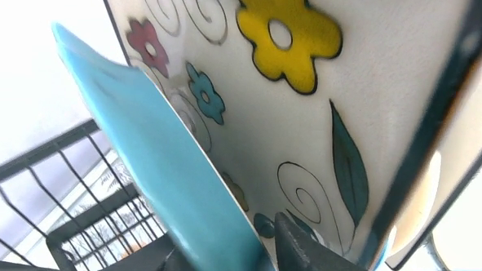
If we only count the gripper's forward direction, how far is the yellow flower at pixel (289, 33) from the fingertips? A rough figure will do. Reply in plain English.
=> The fingertips would come level with the yellow flower at pixel (289, 33) after a forward move of 2 centimetres.
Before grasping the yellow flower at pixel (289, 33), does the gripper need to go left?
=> No.
